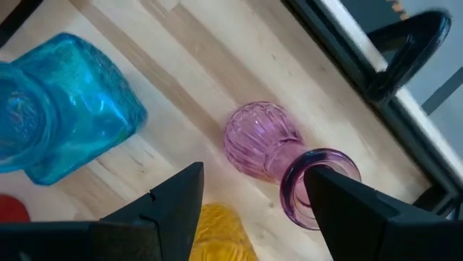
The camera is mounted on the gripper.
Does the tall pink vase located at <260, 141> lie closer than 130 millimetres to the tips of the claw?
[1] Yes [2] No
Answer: 1
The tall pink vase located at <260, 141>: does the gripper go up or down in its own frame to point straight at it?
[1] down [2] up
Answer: 1
